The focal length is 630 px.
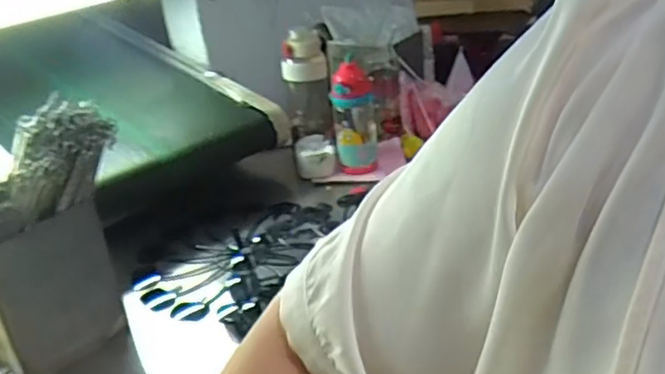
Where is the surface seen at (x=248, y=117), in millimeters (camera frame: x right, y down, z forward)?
(-160, -133, 1214)

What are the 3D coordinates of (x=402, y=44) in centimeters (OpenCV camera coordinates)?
(15.0, -30.6, 136.2)

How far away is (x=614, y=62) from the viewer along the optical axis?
21.0 centimetres

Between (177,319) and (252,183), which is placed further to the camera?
(252,183)

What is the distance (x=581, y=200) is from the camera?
0.213m

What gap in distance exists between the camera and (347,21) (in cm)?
127.6

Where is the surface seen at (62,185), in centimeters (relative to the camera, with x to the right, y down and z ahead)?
(-30.3, -0.1, 71.5)

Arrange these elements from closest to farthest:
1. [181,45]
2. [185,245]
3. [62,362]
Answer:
1. [62,362]
2. [185,245]
3. [181,45]

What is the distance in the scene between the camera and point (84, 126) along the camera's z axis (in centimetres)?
71.3

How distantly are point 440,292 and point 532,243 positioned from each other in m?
0.065

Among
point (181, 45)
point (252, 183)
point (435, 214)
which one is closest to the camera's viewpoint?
point (435, 214)

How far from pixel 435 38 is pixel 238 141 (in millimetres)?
583

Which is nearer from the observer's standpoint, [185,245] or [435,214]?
[435,214]

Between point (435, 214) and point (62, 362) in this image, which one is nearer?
point (435, 214)

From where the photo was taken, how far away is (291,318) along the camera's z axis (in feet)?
1.138

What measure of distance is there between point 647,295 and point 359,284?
137 mm

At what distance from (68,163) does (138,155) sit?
1.142ft

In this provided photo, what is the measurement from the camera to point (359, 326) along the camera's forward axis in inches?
12.01

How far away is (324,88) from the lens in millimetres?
1289

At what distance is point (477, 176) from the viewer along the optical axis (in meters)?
0.255

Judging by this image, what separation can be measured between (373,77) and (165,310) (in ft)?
1.941

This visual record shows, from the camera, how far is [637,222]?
0.202 metres

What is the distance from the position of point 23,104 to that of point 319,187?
1.838 ft
